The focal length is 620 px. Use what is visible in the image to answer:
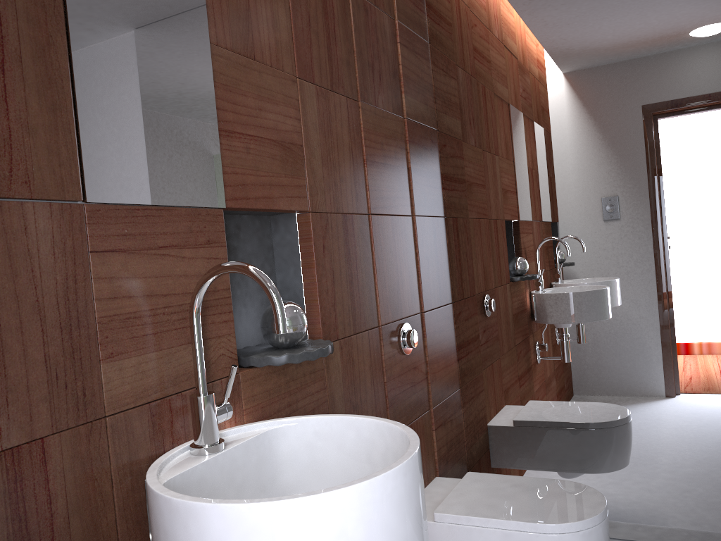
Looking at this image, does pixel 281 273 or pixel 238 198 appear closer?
pixel 238 198

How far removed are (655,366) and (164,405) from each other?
161cm

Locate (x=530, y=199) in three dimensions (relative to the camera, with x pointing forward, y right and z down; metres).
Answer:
(2.16, 0.59, -0.24)

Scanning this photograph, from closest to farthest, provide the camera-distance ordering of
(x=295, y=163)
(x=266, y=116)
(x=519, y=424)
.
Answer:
(x=266, y=116)
(x=295, y=163)
(x=519, y=424)

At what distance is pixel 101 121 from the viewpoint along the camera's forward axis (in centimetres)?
95

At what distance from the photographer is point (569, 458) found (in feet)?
7.05

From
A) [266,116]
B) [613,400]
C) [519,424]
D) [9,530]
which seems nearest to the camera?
[9,530]

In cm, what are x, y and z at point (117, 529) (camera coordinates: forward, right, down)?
(93, -36, 39)

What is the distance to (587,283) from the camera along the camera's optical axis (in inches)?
82.2

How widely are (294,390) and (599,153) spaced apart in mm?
1319

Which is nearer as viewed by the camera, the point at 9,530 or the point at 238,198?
the point at 9,530

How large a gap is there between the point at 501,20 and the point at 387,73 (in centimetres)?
53

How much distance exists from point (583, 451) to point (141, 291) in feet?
5.53

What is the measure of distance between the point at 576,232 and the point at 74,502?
172 cm

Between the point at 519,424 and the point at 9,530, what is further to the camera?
the point at 519,424

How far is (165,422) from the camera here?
1.03m

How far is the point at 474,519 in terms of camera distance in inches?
65.4

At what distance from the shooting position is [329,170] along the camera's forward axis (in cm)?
158

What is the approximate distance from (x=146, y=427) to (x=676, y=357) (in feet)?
5.47

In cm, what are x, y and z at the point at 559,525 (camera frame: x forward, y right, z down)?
(158, 50, 64)

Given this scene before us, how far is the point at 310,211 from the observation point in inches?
58.4

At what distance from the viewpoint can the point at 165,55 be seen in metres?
1.08

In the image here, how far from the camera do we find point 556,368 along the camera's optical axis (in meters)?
2.15
